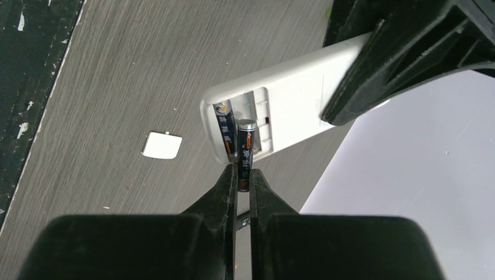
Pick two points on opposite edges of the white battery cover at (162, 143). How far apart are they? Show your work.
Physical size ≈ 3.8 cm
Edges: (157, 158), (166, 132)
Size in pixels = √((166 − 157)² + (158 − 132)²) = 28 px
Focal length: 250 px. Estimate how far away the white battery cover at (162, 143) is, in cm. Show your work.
Distance from the camera = focal length × physical size ÷ size in pixels = 250 × 3.8 ÷ 28 = 33.9 cm
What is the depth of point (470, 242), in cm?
57.8
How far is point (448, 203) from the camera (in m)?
0.613
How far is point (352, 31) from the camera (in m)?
0.148
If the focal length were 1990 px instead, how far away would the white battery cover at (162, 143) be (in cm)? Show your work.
Distance from the camera = focal length × physical size ÷ size in pixels = 1990 × 3.8 ÷ 28 = 270.1 cm
